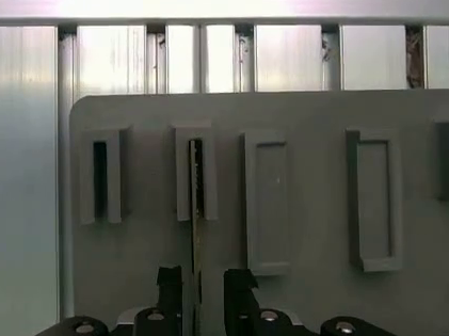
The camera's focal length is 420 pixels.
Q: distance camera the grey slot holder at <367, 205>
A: About 17.5 cm.
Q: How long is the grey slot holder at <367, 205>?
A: 5.8 cm.
